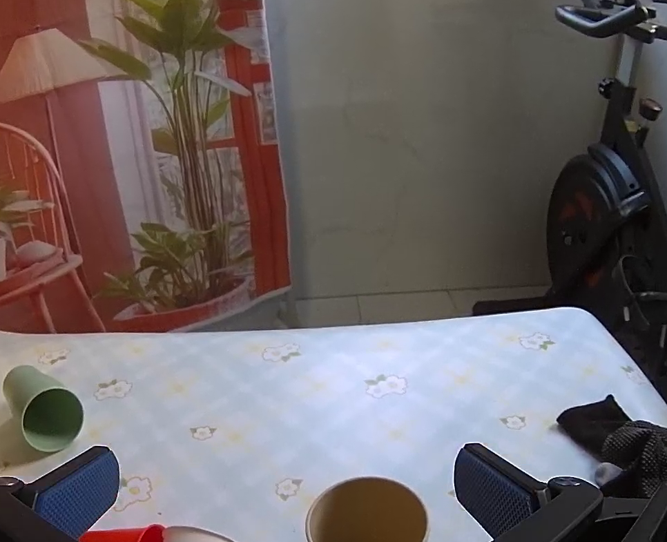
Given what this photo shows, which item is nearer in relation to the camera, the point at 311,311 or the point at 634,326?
the point at 634,326

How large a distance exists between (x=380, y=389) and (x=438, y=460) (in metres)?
0.112

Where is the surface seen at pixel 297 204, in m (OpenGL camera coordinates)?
(-0.100, 0.190, -1.469)

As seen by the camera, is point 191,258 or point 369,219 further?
point 369,219

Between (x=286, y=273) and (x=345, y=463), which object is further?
(x=286, y=273)

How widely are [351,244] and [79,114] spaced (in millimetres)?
889

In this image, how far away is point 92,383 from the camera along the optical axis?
54.1cm

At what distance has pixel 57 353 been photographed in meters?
0.599

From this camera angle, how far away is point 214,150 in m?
1.067

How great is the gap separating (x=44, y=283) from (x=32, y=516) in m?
1.015

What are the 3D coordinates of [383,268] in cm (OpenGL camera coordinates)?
(15.4, 1.0, -158.6)

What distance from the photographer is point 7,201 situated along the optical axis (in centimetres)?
83.2

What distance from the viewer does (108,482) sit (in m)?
0.112

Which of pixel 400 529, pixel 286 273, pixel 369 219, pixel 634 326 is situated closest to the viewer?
pixel 400 529

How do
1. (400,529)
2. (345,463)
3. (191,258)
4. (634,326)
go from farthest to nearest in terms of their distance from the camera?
(191,258) → (634,326) → (345,463) → (400,529)

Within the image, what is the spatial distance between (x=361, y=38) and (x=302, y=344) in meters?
0.985

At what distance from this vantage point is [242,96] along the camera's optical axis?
105.9 centimetres

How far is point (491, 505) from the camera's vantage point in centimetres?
10.6

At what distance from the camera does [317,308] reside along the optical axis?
1569 millimetres

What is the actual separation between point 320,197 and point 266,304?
1.217ft

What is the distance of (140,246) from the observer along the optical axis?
1043mm

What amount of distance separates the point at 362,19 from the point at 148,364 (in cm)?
107.3

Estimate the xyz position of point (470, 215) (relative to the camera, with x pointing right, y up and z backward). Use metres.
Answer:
(0.414, 0.171, -1.518)
